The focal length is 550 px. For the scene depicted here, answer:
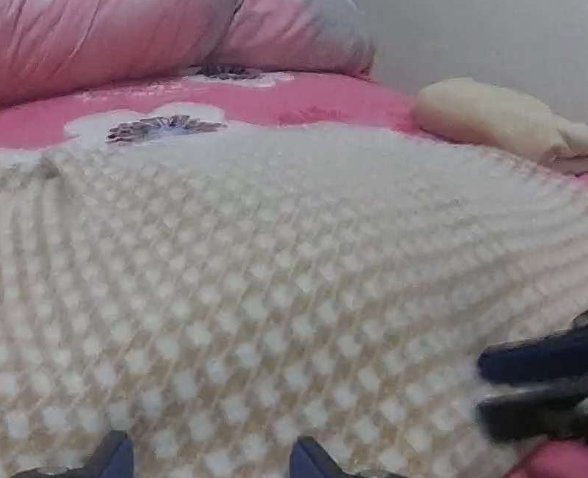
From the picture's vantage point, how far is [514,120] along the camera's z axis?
2.119 feet

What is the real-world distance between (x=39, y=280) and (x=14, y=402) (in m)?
0.068

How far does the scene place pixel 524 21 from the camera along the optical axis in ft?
5.149

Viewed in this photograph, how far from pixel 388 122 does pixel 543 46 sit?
3.563 feet

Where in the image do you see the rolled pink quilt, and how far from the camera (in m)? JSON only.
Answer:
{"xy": [73, 15], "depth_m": 0.695}

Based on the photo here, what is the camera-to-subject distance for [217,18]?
3.044ft

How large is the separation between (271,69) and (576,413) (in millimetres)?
1015

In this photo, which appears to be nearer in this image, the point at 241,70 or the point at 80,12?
the point at 80,12

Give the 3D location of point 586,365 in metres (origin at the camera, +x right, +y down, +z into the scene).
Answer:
(0.104, 0.040, 0.170)

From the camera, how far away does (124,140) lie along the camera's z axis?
1.851 feet

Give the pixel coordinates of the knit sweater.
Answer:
(243, 288)

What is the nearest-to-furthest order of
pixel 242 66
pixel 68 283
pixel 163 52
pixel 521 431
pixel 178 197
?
pixel 521 431, pixel 68 283, pixel 178 197, pixel 163 52, pixel 242 66

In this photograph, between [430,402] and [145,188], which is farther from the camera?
[145,188]

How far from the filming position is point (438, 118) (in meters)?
0.720

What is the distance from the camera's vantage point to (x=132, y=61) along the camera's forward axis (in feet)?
2.627

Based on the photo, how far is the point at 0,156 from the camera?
0.297 m

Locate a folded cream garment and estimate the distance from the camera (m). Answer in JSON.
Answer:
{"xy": [509, 126], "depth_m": 0.641}

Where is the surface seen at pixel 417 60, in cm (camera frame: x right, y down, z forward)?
(48.3, -68.5, 200.1)

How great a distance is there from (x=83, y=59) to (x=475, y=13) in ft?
4.789

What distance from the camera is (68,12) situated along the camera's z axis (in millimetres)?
689
